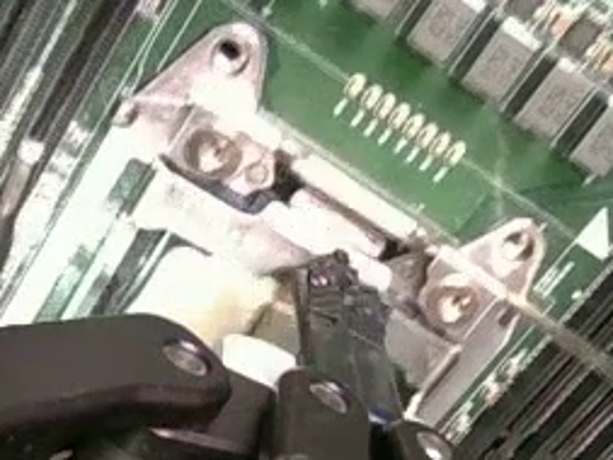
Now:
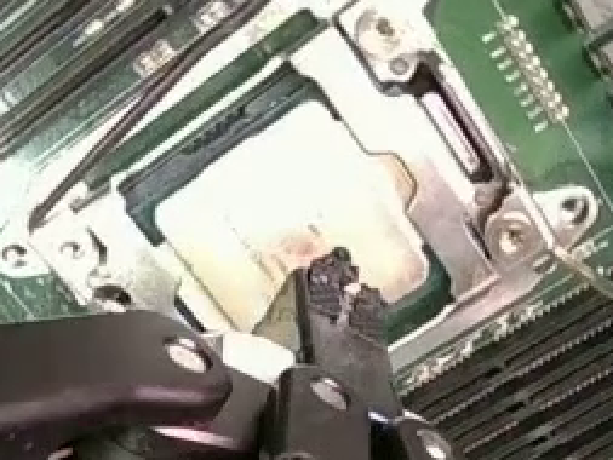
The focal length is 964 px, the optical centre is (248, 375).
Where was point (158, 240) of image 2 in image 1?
hidden
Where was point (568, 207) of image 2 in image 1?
[512, 241]
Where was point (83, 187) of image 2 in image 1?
out of view
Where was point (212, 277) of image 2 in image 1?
hidden
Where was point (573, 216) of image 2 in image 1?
[520, 250]
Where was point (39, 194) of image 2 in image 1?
out of view
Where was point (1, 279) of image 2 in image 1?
out of view
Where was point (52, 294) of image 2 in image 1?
out of view
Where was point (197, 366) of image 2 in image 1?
on the gripper
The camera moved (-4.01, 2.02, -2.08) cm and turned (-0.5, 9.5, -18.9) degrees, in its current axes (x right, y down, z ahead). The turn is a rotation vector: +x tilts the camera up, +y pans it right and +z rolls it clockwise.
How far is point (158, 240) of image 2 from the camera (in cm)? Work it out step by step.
In image 1: hidden, so can't triangulate
Depth by eye ≈ 18.3 cm
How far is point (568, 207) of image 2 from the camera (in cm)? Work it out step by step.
In image 1: (512, 241)
Lens distortion: small
Corrected for the turn = (512, 241) rotated by (0.5, -9.5, 18.9) degrees = (378, 301)
Disparity in x = 378 - 568 = -190 px
Pixels from centre = 378 - 248 = 130 px
Depth = (focal length * move right - pixels from centre * move ahead) / disparity = (964 * (-4.01) - 130 * (-2.08)) / (-190) = (-3865.64 - (-270.4)) / (-190) = -3595.24 / (-190) = 18.9 cm
